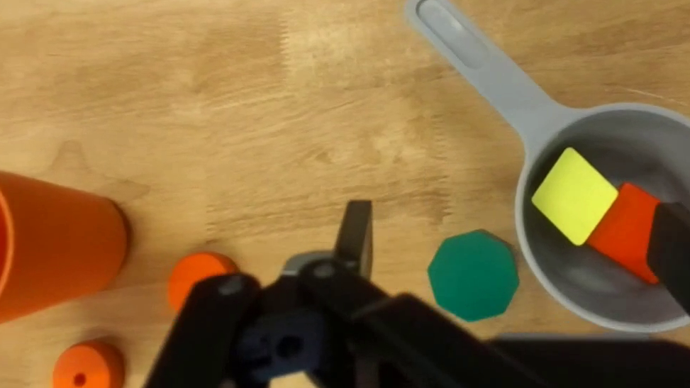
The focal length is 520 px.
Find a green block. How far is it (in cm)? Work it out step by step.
Location: (471, 271)
Endpoints: (463, 234), (484, 318)
Span in pixels = √((484 - 463)² + (318 - 234)²) = 87 px
Physical span ≈ 3.6 cm
Depth = focal length · physical span / span in pixels = 520 · 3.6 / 87 = 21.5 cm
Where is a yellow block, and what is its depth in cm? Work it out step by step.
Location: (576, 194)
Endpoints: (548, 173), (600, 221)
Span in pixels = √((600 - 548)² + (221 - 173)²) = 71 px
Physical span ≈ 2.9 cm
Depth = focal length · physical span / span in pixels = 520 · 2.9 / 71 = 21.2 cm
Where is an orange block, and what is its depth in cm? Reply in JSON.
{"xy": [620, 237], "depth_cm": 22.0}
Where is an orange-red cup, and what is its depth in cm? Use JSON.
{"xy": [40, 230], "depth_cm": 22.4}
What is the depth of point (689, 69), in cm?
25.6
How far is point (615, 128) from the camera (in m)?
0.219
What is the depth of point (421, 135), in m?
0.273
